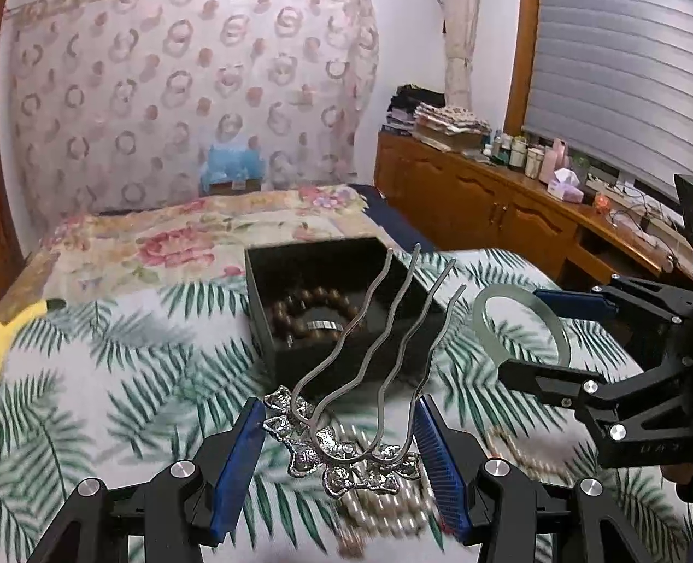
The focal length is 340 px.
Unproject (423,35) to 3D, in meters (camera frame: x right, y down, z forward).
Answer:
(0.535, -1.745, 1.855)

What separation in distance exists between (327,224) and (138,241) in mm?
689

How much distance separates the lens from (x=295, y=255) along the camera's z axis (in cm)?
30.6

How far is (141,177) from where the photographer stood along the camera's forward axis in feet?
5.509

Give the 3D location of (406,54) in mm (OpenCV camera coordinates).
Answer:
(411, -1575, 1911)

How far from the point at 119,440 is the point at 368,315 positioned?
23.6 centimetres

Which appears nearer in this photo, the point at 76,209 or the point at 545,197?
the point at 545,197

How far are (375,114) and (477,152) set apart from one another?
82.1 cm

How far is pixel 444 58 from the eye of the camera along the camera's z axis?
6.443 ft

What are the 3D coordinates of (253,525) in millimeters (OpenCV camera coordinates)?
(-53, 136, 148)

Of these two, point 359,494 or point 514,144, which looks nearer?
point 359,494

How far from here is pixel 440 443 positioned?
0.284 feet

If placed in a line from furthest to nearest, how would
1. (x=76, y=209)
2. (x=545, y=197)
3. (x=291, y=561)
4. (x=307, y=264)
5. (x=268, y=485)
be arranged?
(x=76, y=209)
(x=545, y=197)
(x=307, y=264)
(x=268, y=485)
(x=291, y=561)

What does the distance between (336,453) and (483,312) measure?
11.5 centimetres

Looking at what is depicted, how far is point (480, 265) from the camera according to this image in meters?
0.435

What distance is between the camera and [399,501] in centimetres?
16.1

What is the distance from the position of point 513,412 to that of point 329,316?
0.183 metres

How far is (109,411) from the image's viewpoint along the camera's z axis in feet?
0.623

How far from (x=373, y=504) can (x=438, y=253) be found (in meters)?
0.343

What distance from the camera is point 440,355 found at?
0.931ft

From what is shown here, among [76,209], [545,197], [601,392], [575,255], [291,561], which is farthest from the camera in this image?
[76,209]

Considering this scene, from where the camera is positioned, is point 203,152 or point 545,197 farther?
point 203,152

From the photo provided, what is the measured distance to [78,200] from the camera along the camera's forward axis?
1.528m
